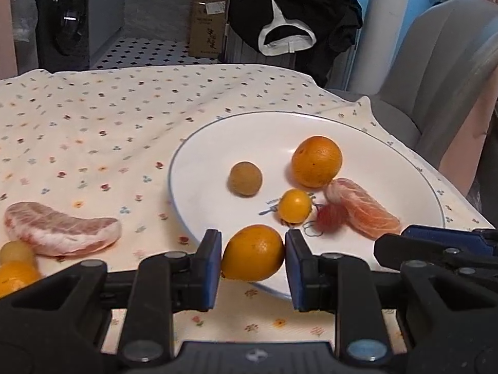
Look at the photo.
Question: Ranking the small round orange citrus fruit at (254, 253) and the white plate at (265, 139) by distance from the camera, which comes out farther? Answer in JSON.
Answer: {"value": "white plate"}

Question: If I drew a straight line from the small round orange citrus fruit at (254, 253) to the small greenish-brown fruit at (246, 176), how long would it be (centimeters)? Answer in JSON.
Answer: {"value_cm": 15.5}

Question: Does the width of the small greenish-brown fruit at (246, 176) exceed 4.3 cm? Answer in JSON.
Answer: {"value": false}

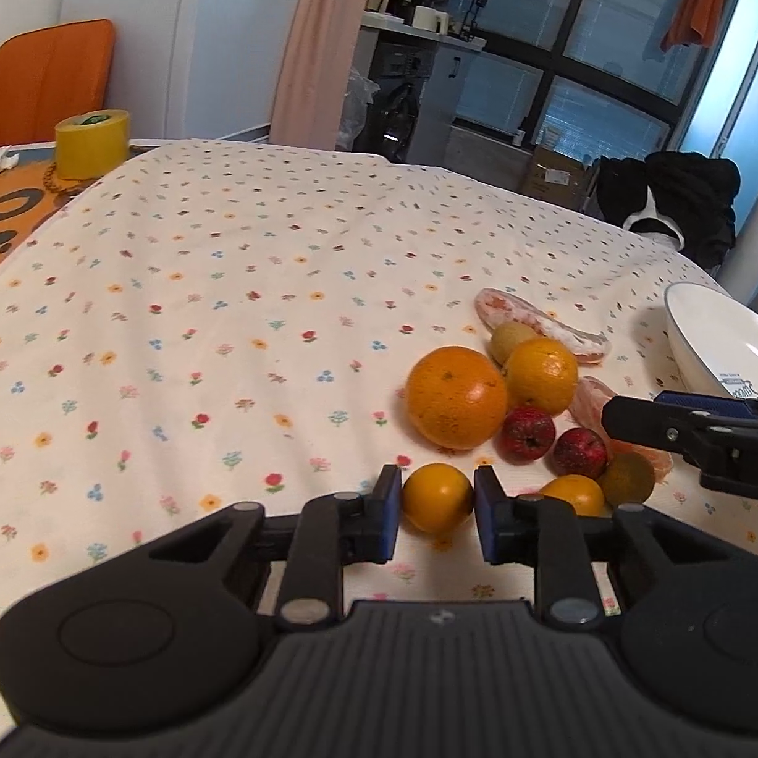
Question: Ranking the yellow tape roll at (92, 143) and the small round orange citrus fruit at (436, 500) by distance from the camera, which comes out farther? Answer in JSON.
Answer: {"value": "yellow tape roll"}

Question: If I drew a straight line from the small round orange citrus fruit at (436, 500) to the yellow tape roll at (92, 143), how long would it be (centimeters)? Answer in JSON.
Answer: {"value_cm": 41.5}

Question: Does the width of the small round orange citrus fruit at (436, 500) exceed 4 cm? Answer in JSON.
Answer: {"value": false}

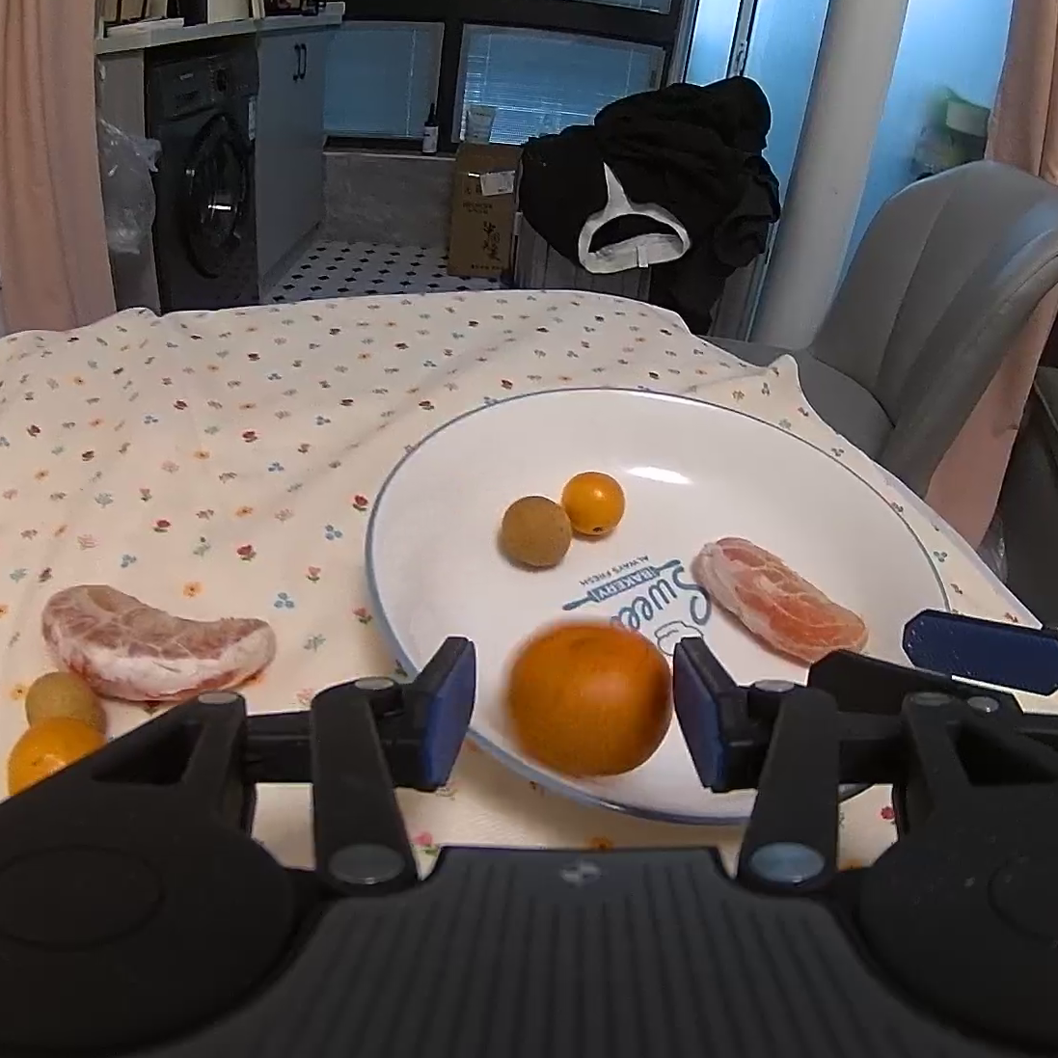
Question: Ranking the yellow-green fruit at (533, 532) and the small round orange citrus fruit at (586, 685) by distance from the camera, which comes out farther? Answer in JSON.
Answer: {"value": "yellow-green fruit"}

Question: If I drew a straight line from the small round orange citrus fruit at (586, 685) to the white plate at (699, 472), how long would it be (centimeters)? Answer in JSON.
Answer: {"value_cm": 18.8}

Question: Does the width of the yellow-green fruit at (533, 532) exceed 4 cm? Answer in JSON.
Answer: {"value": false}

